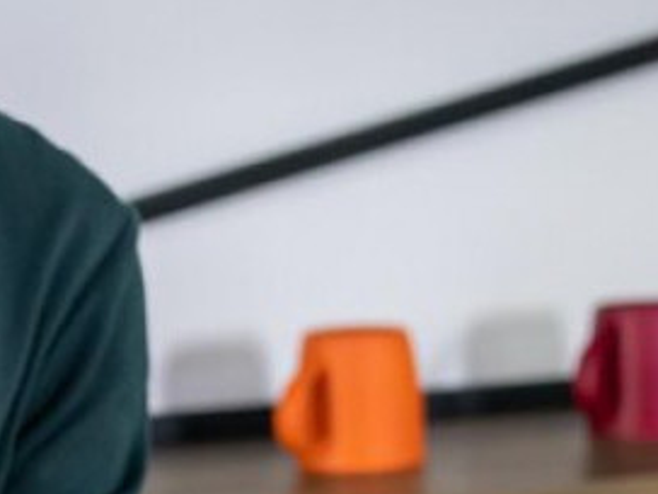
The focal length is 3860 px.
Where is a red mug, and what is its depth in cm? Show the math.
Location: (647, 374)
Edge pixels: (644, 303), (647, 441)
Apparent size = √((647 - 644)² + (441 - 303)²) = 138 px
Physical size ≈ 9.0 cm
Distance from the camera = focal length · physical size / apparent size = 3860 · 9.0 / 138 = 251.7 cm
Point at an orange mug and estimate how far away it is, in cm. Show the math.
Location: (354, 405)
Edge pixels: (327, 475), (381, 330)
Apparent size = √((381 - 327)² + (475 - 330)²) = 155 px
Physical size ≈ 9.8 cm
Distance from the camera = focal length · physical size / apparent size = 3860 · 9.8 / 155 = 244.1 cm
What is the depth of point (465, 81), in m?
2.70
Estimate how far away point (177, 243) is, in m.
2.66
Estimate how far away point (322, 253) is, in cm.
269.5
